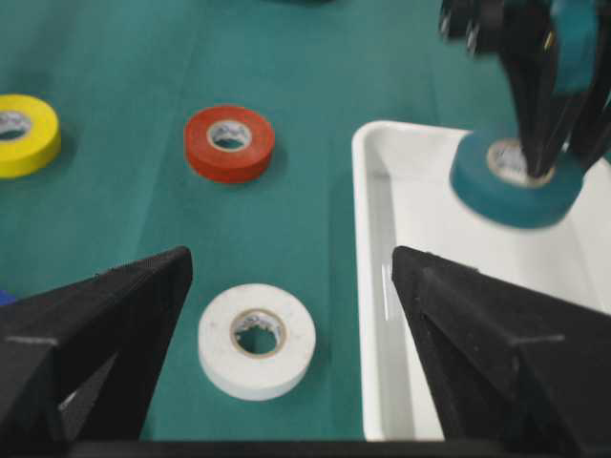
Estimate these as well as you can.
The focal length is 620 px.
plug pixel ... Plug not visible
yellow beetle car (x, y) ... Not in frame
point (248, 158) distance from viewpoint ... 49 cm
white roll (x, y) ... (257, 339)
